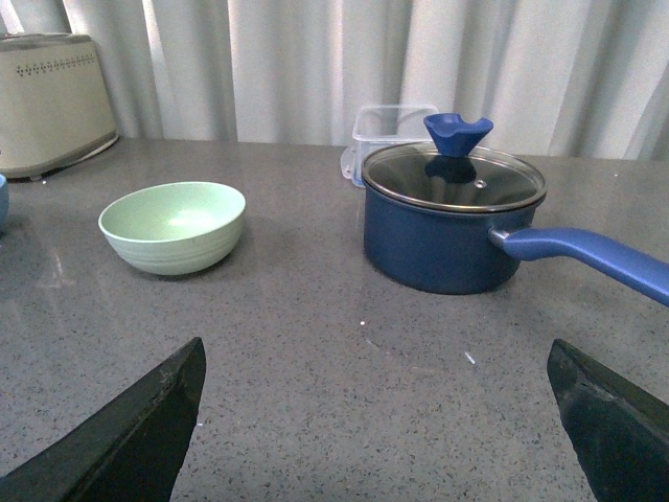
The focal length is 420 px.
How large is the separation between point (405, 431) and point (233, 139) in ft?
2.30

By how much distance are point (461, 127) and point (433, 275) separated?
137 mm

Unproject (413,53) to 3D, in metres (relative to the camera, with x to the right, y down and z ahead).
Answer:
(0.128, -0.332, 0.678)

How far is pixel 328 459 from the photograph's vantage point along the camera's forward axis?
9.59 inches

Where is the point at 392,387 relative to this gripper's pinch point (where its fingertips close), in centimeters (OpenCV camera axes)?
(3.2, 6.9, 18.9)

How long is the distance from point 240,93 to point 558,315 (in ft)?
2.08

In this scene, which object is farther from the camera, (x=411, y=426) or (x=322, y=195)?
(x=322, y=195)

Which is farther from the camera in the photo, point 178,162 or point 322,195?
point 178,162

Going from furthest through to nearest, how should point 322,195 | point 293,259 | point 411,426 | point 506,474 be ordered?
point 322,195, point 293,259, point 411,426, point 506,474

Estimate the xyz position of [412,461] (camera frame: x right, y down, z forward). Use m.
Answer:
(0.045, 0.121, 0.243)

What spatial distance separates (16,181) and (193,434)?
57.0 cm

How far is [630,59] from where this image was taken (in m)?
0.67

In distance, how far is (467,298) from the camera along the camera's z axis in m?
0.38

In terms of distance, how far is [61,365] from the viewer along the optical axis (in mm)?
305

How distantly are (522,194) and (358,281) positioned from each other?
0.17 m

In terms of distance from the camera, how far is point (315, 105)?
2.483ft

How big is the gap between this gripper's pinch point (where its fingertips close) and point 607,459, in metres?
0.05

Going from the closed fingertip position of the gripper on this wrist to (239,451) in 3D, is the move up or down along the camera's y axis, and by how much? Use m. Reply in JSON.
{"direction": "down", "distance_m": 0.094}

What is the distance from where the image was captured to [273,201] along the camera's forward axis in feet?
1.84

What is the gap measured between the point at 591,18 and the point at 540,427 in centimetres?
65.8

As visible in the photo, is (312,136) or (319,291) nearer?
(319,291)

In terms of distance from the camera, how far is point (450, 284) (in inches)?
14.74

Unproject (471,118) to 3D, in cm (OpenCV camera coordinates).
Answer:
(24.7, -24.8, 74.7)

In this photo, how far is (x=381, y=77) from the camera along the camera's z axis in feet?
2.31

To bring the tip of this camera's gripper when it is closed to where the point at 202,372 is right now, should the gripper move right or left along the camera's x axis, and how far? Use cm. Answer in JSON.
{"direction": "left", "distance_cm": 3.9}

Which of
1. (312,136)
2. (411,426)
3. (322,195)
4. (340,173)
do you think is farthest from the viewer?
(312,136)

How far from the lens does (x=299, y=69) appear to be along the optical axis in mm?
733
